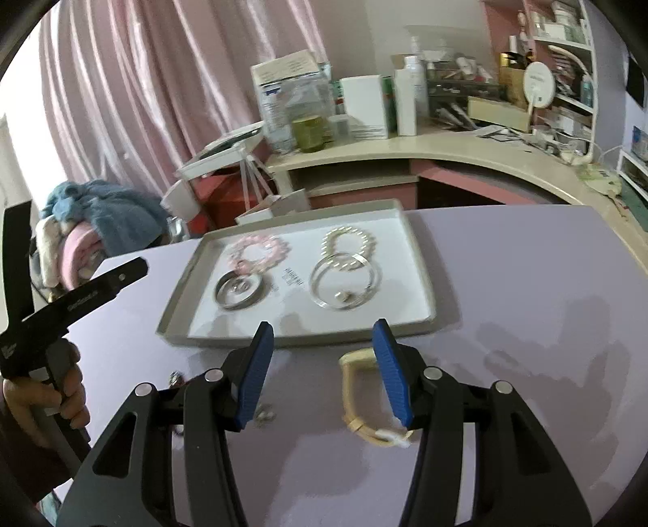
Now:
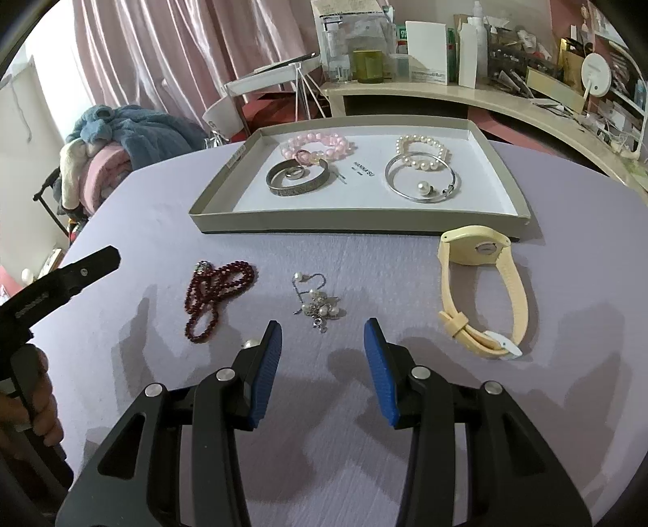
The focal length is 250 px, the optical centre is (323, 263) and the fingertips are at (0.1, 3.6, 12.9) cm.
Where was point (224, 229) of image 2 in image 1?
[187, 343]
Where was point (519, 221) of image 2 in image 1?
[422, 323]
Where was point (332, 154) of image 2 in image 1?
[267, 262]
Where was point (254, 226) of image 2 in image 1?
[209, 343]
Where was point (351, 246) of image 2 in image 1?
[281, 360]
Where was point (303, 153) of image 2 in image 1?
[242, 264]
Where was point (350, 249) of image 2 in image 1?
[280, 363]
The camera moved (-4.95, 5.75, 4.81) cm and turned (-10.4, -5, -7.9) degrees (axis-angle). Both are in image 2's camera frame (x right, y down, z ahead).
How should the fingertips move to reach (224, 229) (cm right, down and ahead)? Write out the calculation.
Same point in image 1: (187, 343)
Lens distortion: too large to triangulate
Depth by eye ≈ 21.9 cm
Right of the camera ≈ -9.2 cm
Down from the camera ≈ -3.2 cm
From the fingertips = (right, down, depth) − fingertips = (-9.2, -3.2, 21.9) − (0.1, 3.6, 12.9) = (-9.3, -6.8, 9.0) cm
Would closing now pinch that exact spot? no
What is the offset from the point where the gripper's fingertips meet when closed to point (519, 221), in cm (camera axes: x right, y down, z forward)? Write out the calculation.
Same point in image 1: (422, 323)
Lens distortion: too large to triangulate
Depth by eye ≈ 13.9 cm
Right of the camera ≈ 14.2 cm
Down from the camera ≈ -3.1 cm
From the fingertips = (right, down, depth) − fingertips = (14.2, -3.1, 13.9) − (0.1, 3.6, 12.9) = (14.1, -6.7, 1.0) cm
Would closing now pinch that exact spot? no
